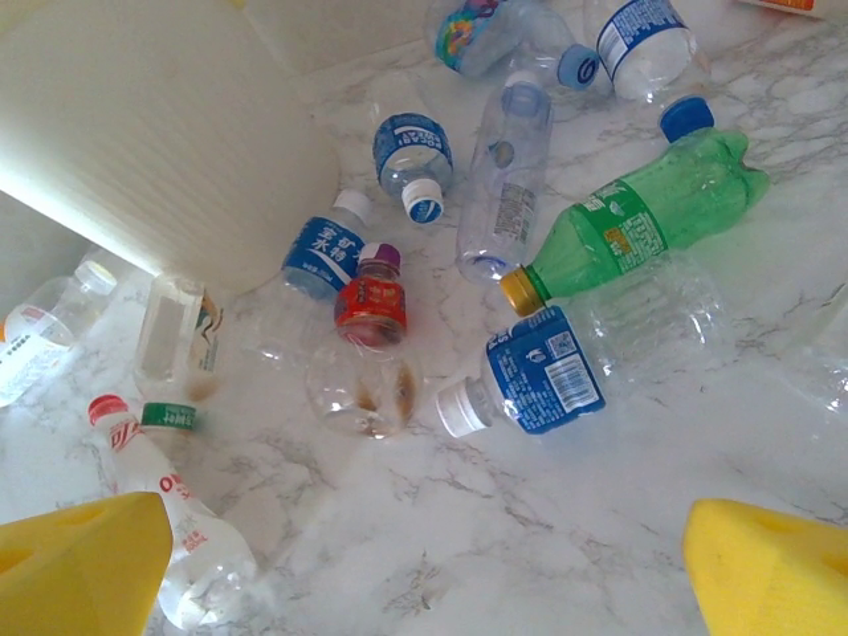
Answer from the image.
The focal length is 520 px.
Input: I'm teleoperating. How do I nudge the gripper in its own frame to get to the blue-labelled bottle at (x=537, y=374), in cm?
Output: right 5.7 centimetres, down 6.6 centimetres and forward 16.6 centimetres
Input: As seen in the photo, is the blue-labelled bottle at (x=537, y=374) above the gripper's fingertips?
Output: yes
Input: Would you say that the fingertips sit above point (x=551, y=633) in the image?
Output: yes
